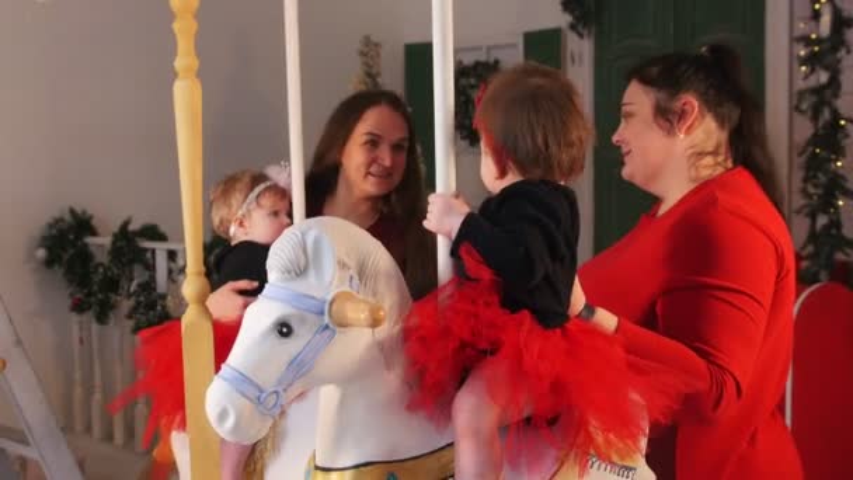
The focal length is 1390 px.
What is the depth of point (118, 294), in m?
4.55
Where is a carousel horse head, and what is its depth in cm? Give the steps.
Pixel: (307, 324)
Edges: (220, 434), (375, 240)
Size in the image = √((375 - 220)² + (434 - 240)²) = 248 px
True size ≈ 30.9 cm
Depth = focal length × true size / size in the image = 1390 × 30.9 / 248 = 173.2 cm
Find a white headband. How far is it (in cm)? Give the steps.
Pixel: (253, 197)
Edges: (229, 236), (288, 164)
Size in the image = √((288 - 229)² + (236 - 164)²) = 93 px
True size ≈ 16.3 cm
Depth = focal length × true size / size in the image = 1390 × 16.3 / 93 = 243.6 cm
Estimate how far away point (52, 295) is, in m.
4.66
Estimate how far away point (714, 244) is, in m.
2.19
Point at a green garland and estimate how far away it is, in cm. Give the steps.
Pixel: (108, 272)
Edges: (44, 229), (173, 316)
Size in the image = √((173 - 44)² + (316 - 229)²) = 156 px
True size ≈ 51.0 cm
Depth = focal length × true size / size in the image = 1390 × 51.0 / 156 = 454.4 cm
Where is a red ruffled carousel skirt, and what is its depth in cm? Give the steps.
Pixel: (531, 369)
Edges: (410, 316), (660, 420)
Size in the image = √((660 - 410)² + (420 - 316)²) = 271 px
True size ≈ 35.4 cm
Depth = focal length × true size / size in the image = 1390 × 35.4 / 271 = 181.6 cm
